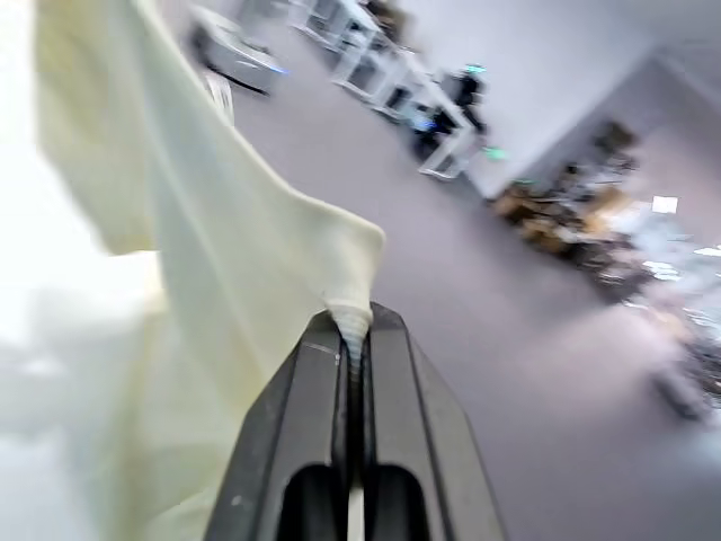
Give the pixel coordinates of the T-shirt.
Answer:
[202,259]

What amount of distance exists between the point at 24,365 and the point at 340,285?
10.21 inches

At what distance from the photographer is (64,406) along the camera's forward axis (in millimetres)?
221

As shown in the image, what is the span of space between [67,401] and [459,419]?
0.888 feet

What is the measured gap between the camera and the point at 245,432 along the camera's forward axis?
0.194ft

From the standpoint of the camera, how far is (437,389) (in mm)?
63

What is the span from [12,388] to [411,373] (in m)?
0.272

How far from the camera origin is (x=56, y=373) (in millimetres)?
229

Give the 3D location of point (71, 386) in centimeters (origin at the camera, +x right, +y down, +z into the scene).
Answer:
(-19.4, 6.5, 22.9)

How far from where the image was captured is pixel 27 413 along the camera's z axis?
0.679 ft

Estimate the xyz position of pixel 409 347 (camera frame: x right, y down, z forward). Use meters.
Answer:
(0.010, 0.012, 0.070)

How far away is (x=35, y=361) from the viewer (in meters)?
0.225

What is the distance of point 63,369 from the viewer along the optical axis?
0.232m

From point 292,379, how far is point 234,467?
0.017 m

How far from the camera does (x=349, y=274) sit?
0.082 m
